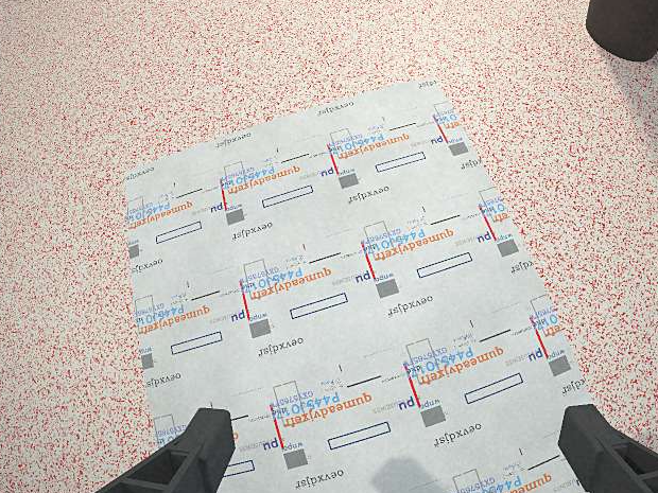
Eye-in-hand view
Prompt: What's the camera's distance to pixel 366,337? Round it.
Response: approx. 9 in

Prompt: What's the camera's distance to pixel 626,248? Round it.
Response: approx. 9 in

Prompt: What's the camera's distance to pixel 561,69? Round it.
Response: approx. 11 in

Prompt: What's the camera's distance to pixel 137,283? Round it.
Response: approx. 10 in

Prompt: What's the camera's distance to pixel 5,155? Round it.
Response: approx. 12 in

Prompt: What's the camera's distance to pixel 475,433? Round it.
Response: approx. 8 in

